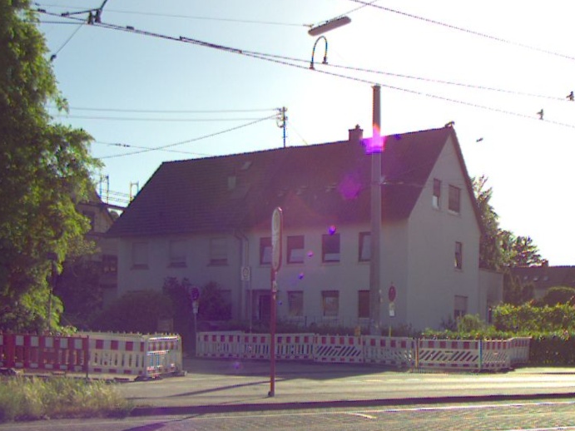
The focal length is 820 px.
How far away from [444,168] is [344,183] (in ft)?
17.6

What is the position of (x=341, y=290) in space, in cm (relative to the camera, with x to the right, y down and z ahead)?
(266, 361, 4053)

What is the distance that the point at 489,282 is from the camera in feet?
159

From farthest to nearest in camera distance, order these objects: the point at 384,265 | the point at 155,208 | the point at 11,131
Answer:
the point at 155,208 → the point at 384,265 → the point at 11,131

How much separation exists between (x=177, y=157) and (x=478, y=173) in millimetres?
28402

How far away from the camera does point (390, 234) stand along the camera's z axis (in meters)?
39.4

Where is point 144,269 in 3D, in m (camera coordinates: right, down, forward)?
(-8.44, 3.04, 47.93)

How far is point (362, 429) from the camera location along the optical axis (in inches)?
417

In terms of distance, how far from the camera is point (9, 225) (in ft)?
73.3

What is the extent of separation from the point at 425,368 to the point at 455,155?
21.9 meters

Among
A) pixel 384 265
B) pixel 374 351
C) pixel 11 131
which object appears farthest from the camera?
pixel 384 265

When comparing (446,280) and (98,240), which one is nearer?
(446,280)

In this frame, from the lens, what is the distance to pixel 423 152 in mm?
41841

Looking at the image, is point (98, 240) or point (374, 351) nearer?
point (374, 351)

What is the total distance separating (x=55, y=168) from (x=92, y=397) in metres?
12.2

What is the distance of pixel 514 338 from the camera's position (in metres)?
32.6

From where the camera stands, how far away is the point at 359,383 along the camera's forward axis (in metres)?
17.5

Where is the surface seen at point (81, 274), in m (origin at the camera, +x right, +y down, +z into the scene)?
(-12.97, 3.58, 51.03)

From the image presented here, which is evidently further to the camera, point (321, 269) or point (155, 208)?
point (155, 208)

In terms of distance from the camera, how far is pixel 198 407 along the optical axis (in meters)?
12.9

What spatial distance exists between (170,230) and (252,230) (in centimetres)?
587

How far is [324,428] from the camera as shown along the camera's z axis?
10.6m

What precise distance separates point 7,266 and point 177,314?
21.2 meters
